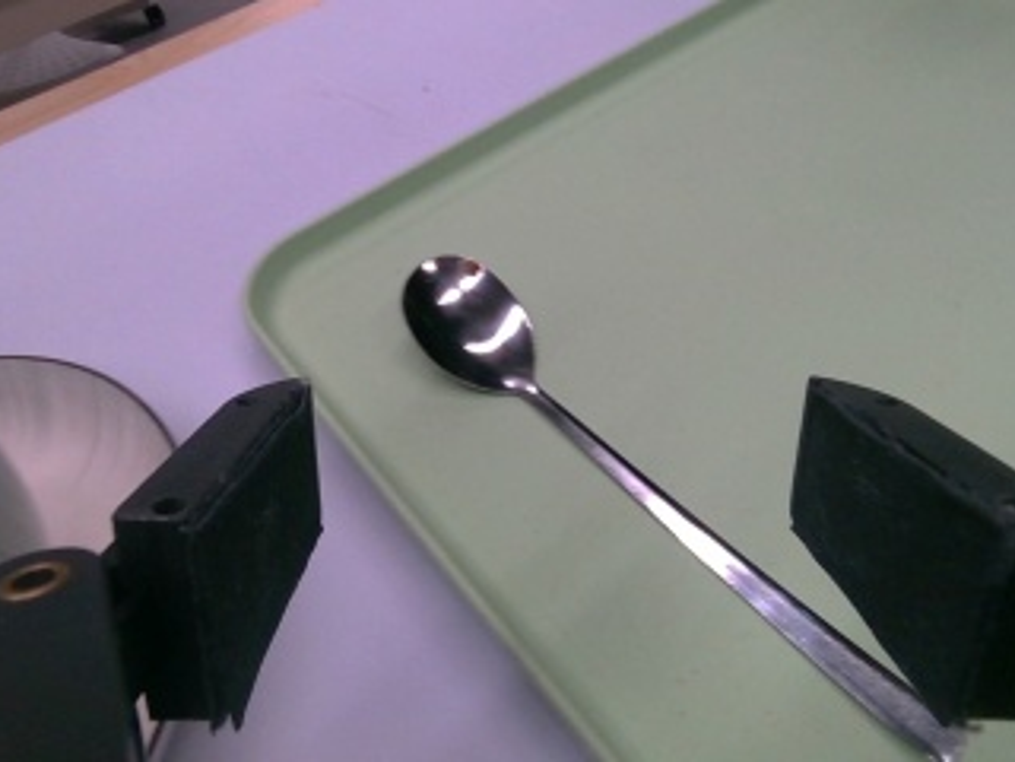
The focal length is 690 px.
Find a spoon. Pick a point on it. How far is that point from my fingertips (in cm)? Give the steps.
Where the fingertips would meet: pixel (544, 427), depth ≈ 11.4 cm
Spoon: pixel (467, 322), depth ≈ 21.6 cm
Ahead = object depth - fingertip depth = 21.6 - 11.4 = 10.2 cm
Right of the fingertips ≈ -1.5 cm
Down from the fingertips ≈ -2.6 cm
Distance = sqrt(ahead^2 + right^2 + down^2) = sqrt(10.2^2 + (-1.5)^2 + (-2.6)^2) = 10.6 cm
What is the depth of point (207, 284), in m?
0.261
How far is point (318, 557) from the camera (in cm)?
18.6
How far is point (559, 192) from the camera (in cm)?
26.9
